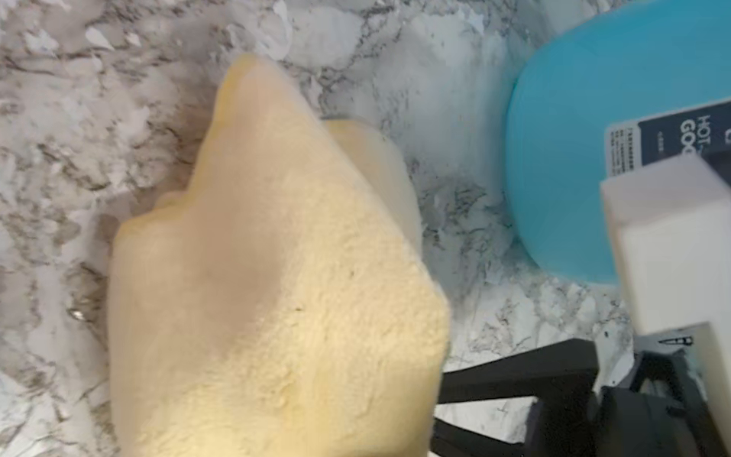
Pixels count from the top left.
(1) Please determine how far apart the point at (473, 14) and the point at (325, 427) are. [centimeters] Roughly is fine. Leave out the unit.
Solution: 30
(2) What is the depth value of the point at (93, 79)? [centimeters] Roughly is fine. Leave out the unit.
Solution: 17
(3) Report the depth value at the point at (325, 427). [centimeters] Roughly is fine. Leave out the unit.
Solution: 15
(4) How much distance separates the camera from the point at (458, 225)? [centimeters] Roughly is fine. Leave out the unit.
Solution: 35
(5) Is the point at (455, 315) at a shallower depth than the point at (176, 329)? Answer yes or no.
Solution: no
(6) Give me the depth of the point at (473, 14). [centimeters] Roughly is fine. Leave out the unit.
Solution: 37
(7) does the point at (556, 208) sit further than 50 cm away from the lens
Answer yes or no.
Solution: no
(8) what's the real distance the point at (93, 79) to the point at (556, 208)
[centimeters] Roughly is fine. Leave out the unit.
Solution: 29
